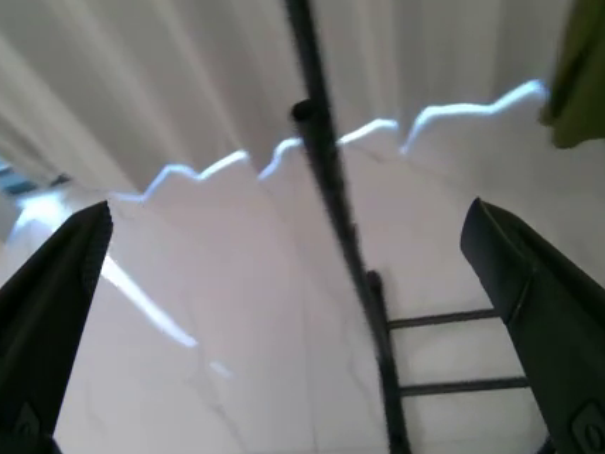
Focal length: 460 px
Operator: How much more depth does the spot at 156,184 have than the spot at 277,440?
Robot: roughly 0.46m
Operator: Which is the more faraway one, the spot at 345,449 or the spot at 218,282?
Robot: the spot at 218,282
Operator: If you measured from the camera, would the spot at 6,248 or the spot at 185,91 be closer?
Robot: the spot at 185,91
Operator: Depth of the spot at 140,156 from the viewer?
Robot: roughly 1.36m
